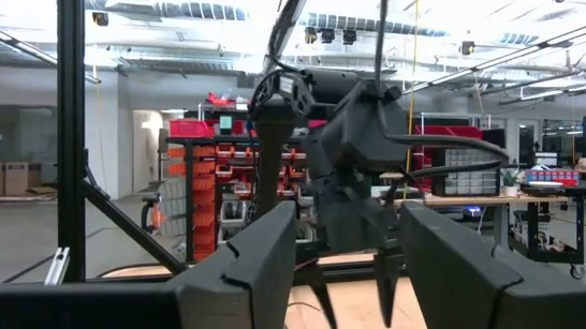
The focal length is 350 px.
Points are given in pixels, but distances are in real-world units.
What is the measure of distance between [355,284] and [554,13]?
5021 mm

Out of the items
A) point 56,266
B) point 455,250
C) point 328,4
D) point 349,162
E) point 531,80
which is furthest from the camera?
point 531,80

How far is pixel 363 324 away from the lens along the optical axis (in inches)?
23.97

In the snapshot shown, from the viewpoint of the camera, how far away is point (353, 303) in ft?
2.256

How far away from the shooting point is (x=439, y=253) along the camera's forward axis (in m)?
0.078

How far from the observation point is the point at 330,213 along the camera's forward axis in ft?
1.110

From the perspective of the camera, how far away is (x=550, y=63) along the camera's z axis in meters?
4.977

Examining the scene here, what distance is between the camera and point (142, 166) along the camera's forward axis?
5.618 metres

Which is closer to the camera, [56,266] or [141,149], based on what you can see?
[56,266]

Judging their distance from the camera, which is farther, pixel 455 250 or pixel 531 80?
pixel 531 80

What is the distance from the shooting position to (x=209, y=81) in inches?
218.77

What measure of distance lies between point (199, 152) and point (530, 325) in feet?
10.101

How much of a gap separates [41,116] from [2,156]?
86.9 cm

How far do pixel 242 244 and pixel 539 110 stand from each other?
6758mm

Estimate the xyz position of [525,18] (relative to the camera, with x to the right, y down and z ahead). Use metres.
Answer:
(2.997, -1.884, 4.239)

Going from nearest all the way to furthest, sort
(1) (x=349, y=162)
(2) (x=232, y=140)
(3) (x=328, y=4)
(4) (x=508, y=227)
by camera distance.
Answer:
(1) (x=349, y=162)
(2) (x=232, y=140)
(4) (x=508, y=227)
(3) (x=328, y=4)

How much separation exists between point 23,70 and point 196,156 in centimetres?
450.6

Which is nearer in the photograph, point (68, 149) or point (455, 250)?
point (455, 250)

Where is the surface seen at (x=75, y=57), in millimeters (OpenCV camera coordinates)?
(-417, -207, 682)

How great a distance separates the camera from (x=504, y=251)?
6.7cm

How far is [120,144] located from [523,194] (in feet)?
17.626

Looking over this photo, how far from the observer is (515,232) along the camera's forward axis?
3.447 m

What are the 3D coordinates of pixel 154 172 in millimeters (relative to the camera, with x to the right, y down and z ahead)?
(-2201, 114, 5655)
